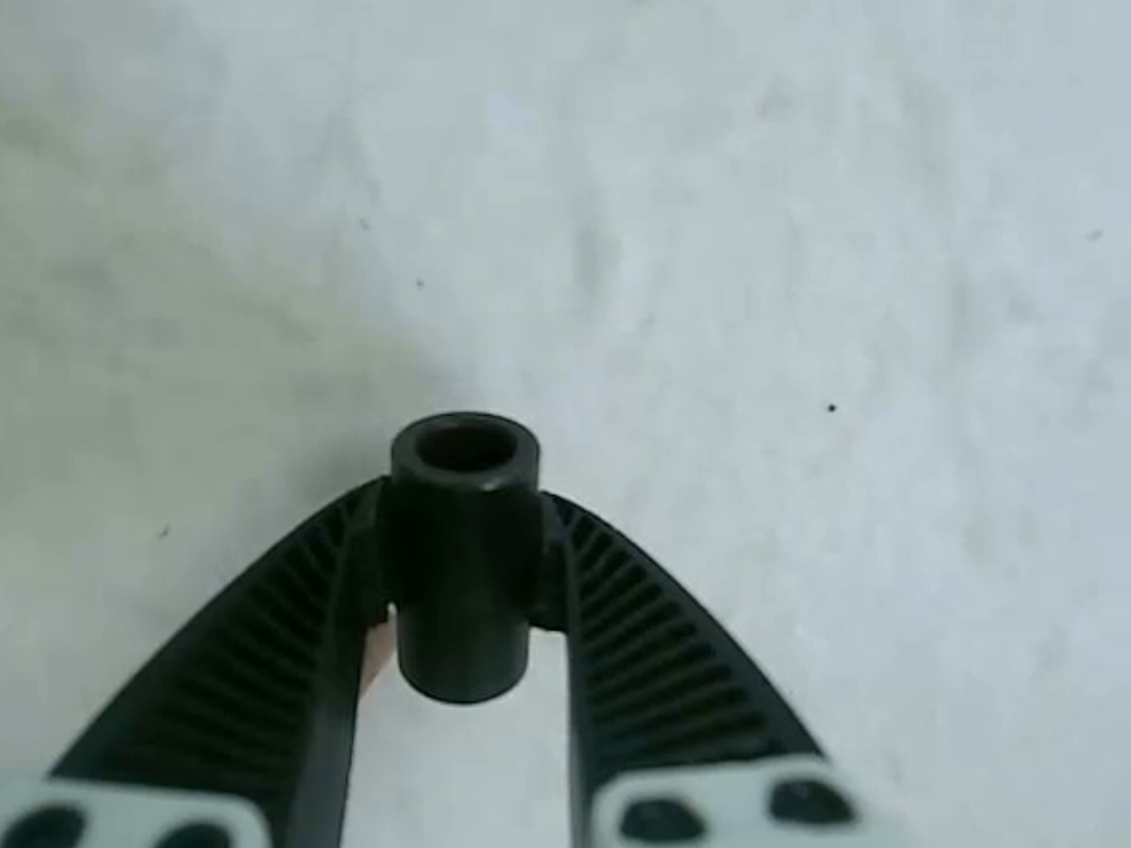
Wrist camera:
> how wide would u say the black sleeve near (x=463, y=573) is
Approx. 21 millimetres.
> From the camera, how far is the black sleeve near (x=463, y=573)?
Approx. 117 millimetres.
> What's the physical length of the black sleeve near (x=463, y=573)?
Approx. 41 millimetres.
